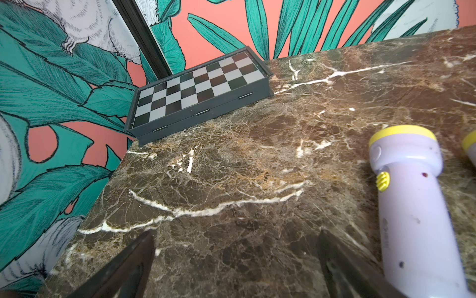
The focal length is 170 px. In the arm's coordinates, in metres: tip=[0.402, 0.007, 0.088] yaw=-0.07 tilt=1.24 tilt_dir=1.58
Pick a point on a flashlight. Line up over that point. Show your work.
Flashlight: pixel (420, 253)
Where the gripper would land: (252, 266)
Error right in the picture: about 0.111 m
Error up in the picture: about -0.003 m
Picture right, in the arm's axes = (cos(yaw), sin(yaw)) = (cos(-0.07), sin(-0.07)) = (0.998, -0.070)
Picture up, in the arm's axes = (-sin(yaw), cos(yaw)) = (0.070, 0.998)
Move = error right * picture right + error up * picture up = 0.111 * (0.998, -0.070) + (-0.003) * (0.070, 0.998) = (0.111, -0.011) m
Goal = tip + move = (0.402, 0.007) + (0.111, -0.011) = (0.513, -0.004) m
Length of the move = sqrt(0.111^2 + (-0.011)^2) = 0.112 m
Lined up before the move (within 0.02 m)? 0.112 >= 0.02, so no
